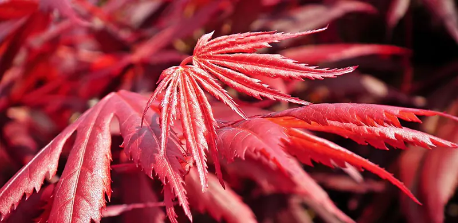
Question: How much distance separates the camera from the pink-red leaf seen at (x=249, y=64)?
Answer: Approx. 19 cm

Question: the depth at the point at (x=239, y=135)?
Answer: Approx. 19 cm

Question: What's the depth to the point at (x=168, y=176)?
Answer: Approx. 18 cm

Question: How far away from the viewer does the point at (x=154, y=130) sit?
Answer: Approx. 20 cm

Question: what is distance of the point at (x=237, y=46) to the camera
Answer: Approx. 19 cm

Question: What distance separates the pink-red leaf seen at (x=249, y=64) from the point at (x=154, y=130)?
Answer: Approx. 4 cm

